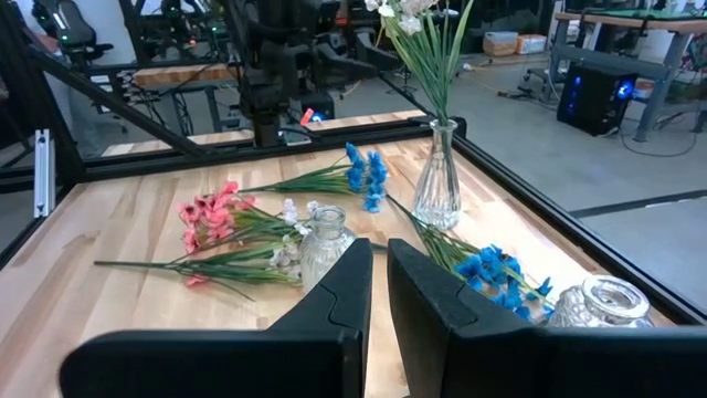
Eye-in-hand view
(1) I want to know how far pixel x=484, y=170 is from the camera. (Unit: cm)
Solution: 57.5
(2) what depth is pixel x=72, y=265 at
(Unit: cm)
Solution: 42.3
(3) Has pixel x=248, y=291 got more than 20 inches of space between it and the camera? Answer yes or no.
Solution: no
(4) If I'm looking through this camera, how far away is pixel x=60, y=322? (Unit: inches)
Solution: 14.0
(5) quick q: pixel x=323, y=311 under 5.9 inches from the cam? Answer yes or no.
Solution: yes
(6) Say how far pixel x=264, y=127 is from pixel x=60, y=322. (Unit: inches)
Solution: 13.9
